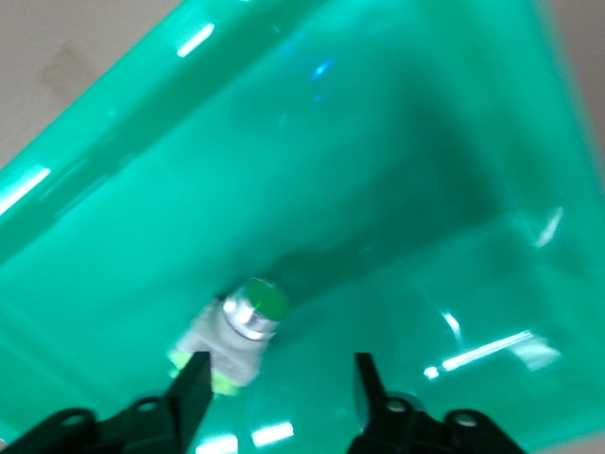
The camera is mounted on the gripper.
Query: Verify: TCP axis passes within 4.6 centimetres of the green-and-white button at (x=242, y=326).
Result: yep
Query: Check the distance from my fingertips to the green tray at (x=398, y=143).
Result: 11.2 centimetres
Query: tcp to the green-and-white button at (x=242, y=326) along the approach axis, how far
Result: 1.9 centimetres
